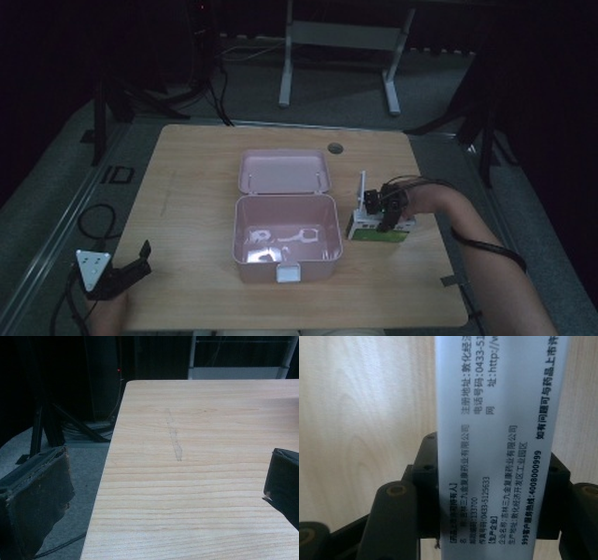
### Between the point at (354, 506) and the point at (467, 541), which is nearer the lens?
point at (467, 541)

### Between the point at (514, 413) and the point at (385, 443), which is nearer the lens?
point at (514, 413)

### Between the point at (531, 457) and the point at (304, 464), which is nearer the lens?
point at (531, 457)

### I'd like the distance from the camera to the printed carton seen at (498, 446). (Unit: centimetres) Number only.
6.7

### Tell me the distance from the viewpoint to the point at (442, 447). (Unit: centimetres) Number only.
6.8

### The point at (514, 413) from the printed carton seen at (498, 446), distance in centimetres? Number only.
1.0

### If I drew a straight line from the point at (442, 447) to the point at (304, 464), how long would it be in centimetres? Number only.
15.9

